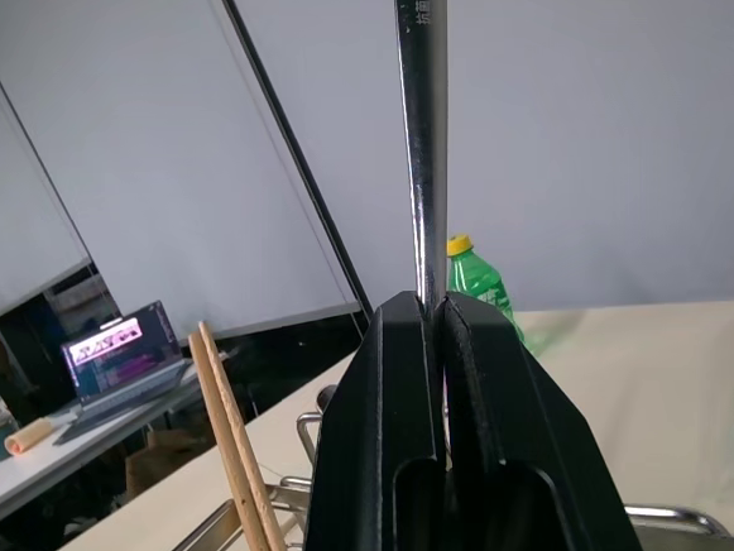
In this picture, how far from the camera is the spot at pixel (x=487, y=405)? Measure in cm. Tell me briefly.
Along the camera's viewing axis, the spot at pixel (x=487, y=405) is 6.4 cm out.

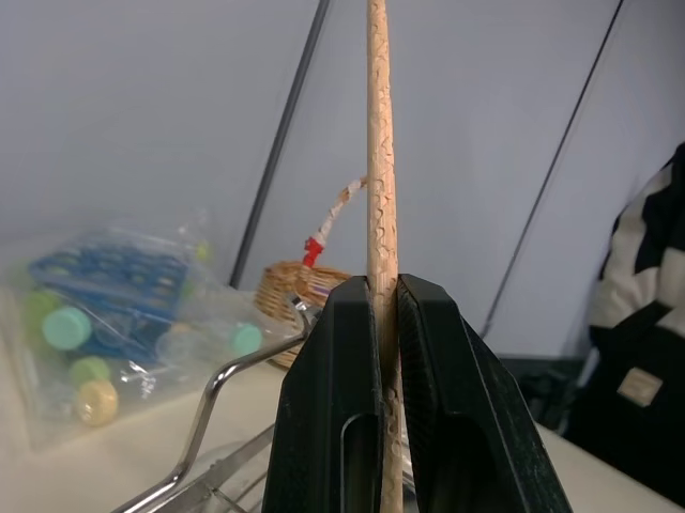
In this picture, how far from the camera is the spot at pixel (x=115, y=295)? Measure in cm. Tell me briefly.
Along the camera's viewing axis, the spot at pixel (x=115, y=295) is 42.7 cm out.

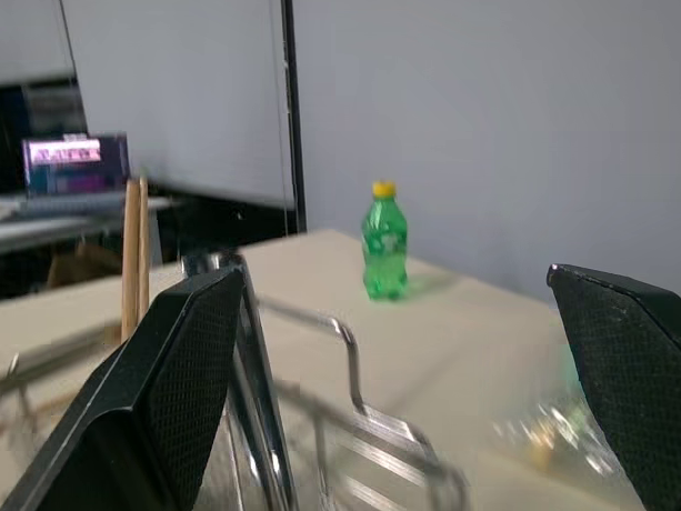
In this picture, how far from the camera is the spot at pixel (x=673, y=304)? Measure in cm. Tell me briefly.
Along the camera's viewing axis, the spot at pixel (x=673, y=304) is 7.3 cm out.

